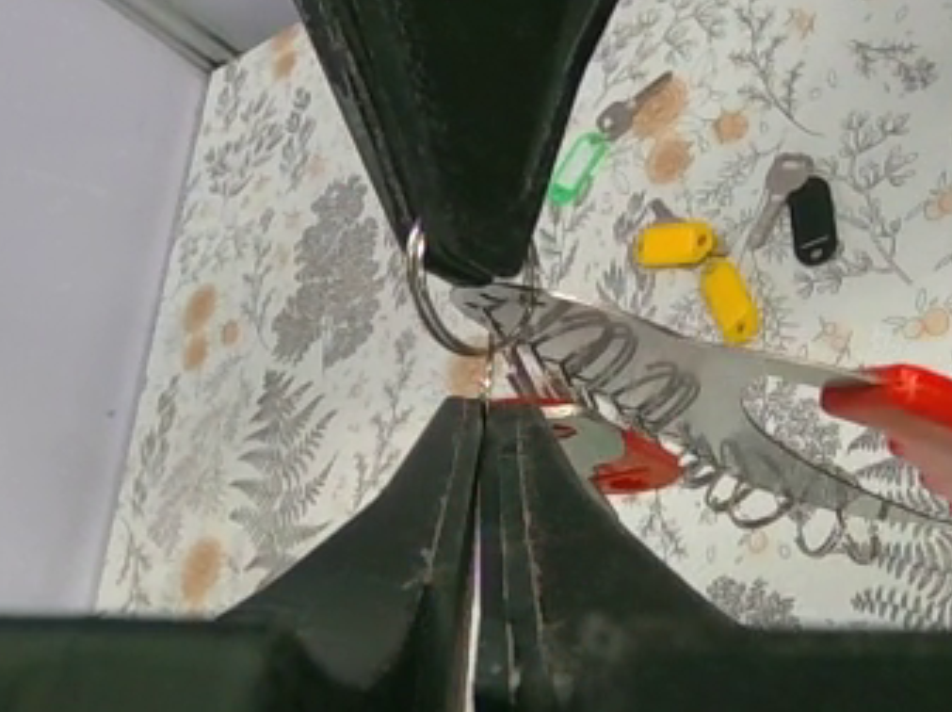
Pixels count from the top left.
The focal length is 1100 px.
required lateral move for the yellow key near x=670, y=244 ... right
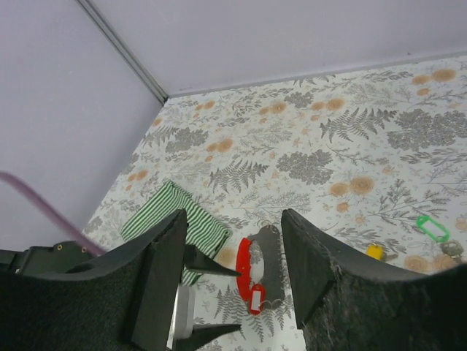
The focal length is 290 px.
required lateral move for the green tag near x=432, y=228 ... right
